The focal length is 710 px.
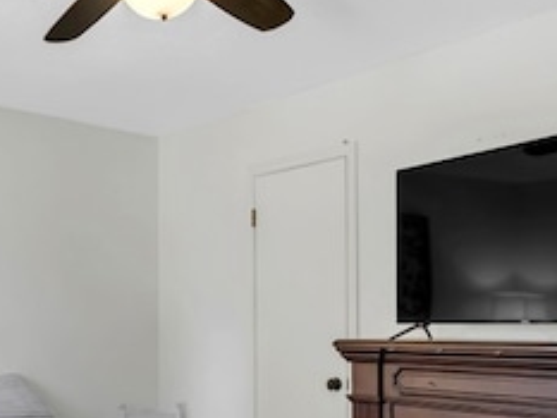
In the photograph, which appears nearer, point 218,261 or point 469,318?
point 469,318

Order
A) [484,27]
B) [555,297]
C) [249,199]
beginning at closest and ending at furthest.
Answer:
[555,297] < [484,27] < [249,199]

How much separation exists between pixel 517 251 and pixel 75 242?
2.46 meters

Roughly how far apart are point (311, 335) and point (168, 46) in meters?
1.57

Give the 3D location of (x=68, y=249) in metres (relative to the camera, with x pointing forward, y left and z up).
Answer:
(4.04, 1.24, -0.24)

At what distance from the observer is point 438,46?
3.39m

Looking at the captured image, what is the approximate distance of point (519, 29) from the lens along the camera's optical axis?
3.17 metres

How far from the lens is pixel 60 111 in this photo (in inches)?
158

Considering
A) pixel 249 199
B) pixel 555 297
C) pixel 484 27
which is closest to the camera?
pixel 555 297

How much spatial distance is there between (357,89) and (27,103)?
1.74 metres

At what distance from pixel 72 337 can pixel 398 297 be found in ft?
6.35

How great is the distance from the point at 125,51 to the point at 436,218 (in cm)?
150

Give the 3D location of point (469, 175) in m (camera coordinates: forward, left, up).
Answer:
(2.86, -0.69, 0.10)

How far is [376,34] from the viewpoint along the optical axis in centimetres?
323

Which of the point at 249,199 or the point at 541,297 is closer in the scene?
the point at 541,297

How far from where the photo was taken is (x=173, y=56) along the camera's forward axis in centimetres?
330

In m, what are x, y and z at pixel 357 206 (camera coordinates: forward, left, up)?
(3.57, -0.36, -0.01)

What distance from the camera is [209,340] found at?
418cm

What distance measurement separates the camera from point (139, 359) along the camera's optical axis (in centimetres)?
432

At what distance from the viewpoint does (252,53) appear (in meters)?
3.34

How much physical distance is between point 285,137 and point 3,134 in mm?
1543

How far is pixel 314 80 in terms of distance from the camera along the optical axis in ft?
12.3
